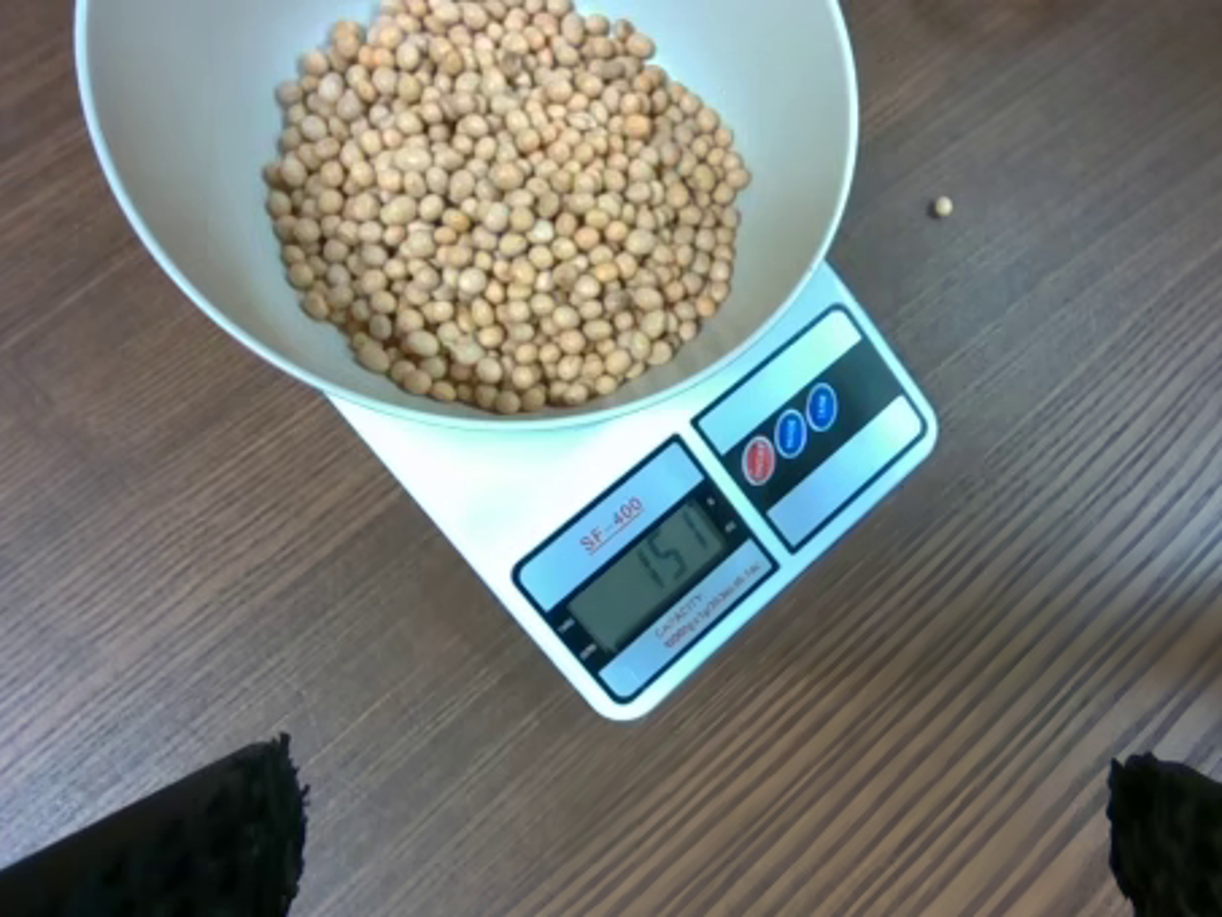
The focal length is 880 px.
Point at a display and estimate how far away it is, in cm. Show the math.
Position in the image: (681, 548)
Endpoints: (586, 630), (709, 522)
Span in the image = √((709 - 586)² + (630 - 522)²) = 164 px
Real span ≈ 5.1 cm
Depth = focal length · real span / span in the image = 880 · 5.1 / 164 = 27.4 cm
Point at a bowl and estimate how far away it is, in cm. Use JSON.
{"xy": [182, 57], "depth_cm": 20.0}
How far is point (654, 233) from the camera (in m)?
0.242
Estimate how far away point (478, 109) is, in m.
0.240
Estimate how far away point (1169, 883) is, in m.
0.088
